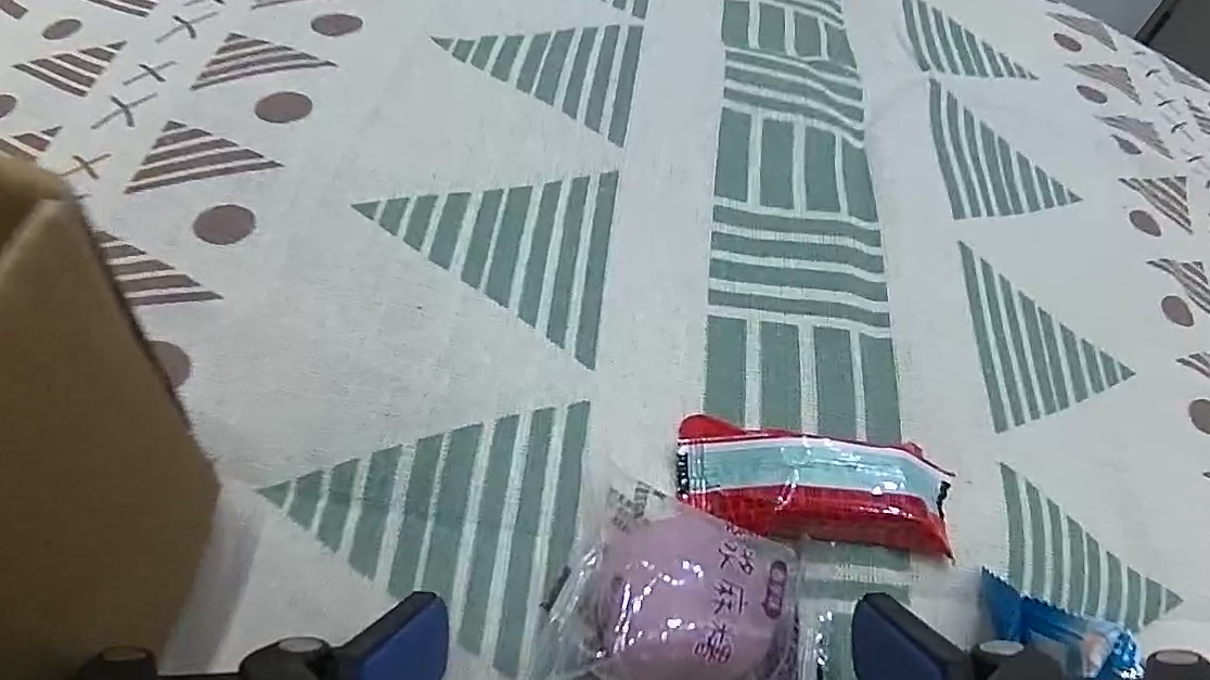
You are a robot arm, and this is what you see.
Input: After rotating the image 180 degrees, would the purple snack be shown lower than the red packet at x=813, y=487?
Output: No
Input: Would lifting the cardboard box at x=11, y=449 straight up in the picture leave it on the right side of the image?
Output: No
